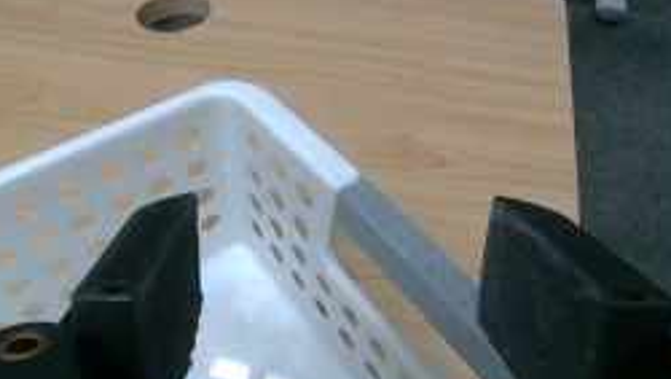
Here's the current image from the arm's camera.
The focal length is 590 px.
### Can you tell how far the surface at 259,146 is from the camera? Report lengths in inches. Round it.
Close to 8 inches.

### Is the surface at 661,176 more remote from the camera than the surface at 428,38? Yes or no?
Yes

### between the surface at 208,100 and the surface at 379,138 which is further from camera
The surface at 379,138 is further.

